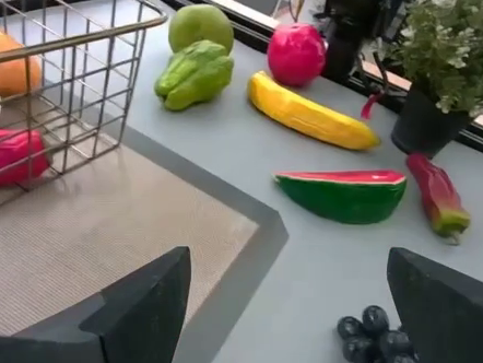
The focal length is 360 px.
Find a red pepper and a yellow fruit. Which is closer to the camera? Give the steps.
Red pepper: pixel (446, 213), depth ≈ 33.8 cm
Yellow fruit: pixel (297, 113), depth ≈ 40.0 cm
Depths: 33.8 < 40.0
Answer: red pepper
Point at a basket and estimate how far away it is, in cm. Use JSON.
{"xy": [79, 36], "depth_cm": 19.1}
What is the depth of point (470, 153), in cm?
49.7
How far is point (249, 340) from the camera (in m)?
0.23
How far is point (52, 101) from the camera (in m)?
0.34
